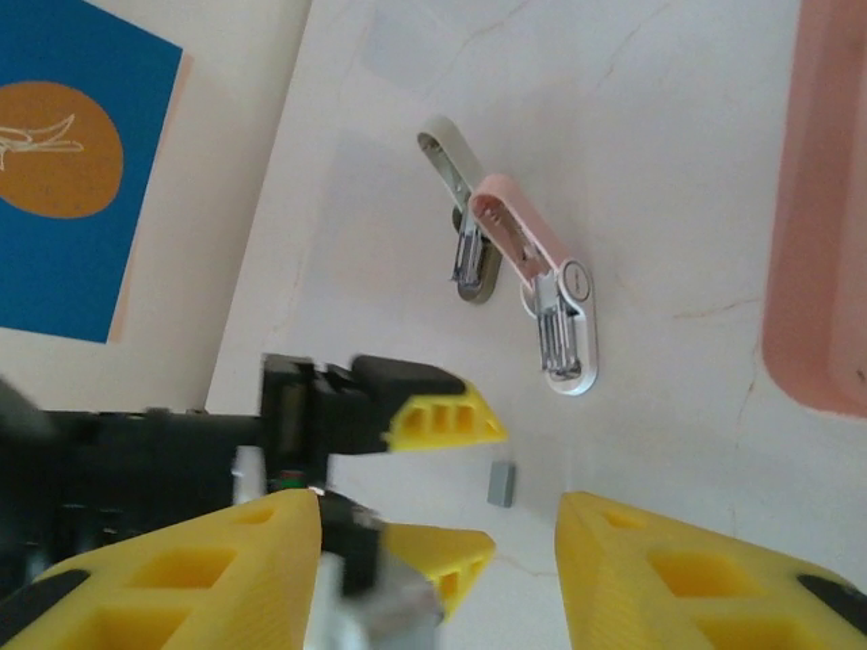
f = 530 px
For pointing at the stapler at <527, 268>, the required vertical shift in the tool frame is down.
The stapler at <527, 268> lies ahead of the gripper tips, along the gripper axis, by 18cm.
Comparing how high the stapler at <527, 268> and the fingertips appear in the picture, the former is higher.
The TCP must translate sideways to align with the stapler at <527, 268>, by 5cm right.
